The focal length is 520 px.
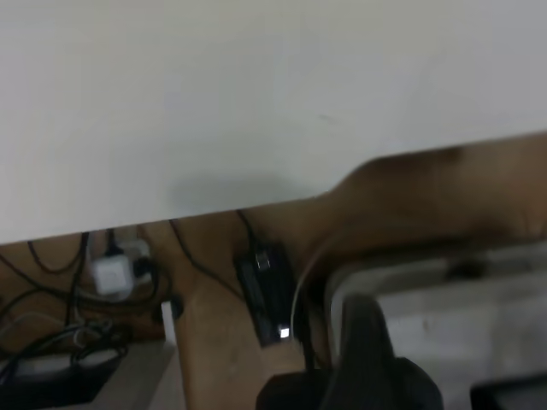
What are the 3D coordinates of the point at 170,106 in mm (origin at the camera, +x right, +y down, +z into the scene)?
(-89, -86, 429)

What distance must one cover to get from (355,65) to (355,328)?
0.358 m

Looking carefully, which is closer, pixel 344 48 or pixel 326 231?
pixel 344 48

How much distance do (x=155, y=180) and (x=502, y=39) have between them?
0.308 m

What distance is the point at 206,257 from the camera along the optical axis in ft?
2.173

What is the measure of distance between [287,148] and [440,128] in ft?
0.424

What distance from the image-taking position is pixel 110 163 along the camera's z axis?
0.432m

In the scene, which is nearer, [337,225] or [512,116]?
[512,116]

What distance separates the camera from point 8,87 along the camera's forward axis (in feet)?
1.381

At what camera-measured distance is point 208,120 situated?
432 mm

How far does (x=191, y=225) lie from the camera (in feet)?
2.152

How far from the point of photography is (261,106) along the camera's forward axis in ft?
1.418

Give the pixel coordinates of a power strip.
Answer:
(264, 287)

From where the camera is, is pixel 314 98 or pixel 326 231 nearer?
pixel 314 98

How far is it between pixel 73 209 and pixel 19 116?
85 mm

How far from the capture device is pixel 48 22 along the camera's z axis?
1.366 ft

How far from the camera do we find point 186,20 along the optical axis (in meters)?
0.421

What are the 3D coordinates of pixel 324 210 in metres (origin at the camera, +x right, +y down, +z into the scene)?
(0.057, -0.001, 0.665)
